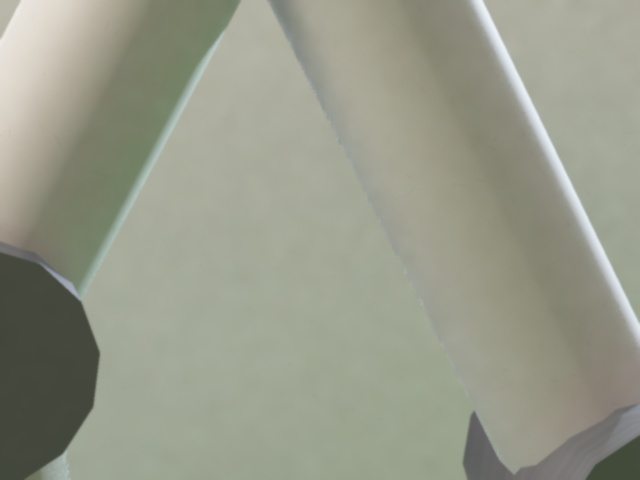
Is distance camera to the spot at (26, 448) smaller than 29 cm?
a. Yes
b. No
b. No
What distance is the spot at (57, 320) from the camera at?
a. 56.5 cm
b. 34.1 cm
a. 56.5 cm
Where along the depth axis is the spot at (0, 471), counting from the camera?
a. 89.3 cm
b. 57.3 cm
b. 57.3 cm
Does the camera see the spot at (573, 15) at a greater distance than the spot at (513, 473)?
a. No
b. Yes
b. Yes
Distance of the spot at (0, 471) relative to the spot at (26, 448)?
1.0 cm
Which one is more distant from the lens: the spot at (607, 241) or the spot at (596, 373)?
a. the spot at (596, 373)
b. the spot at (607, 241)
b. the spot at (607, 241)
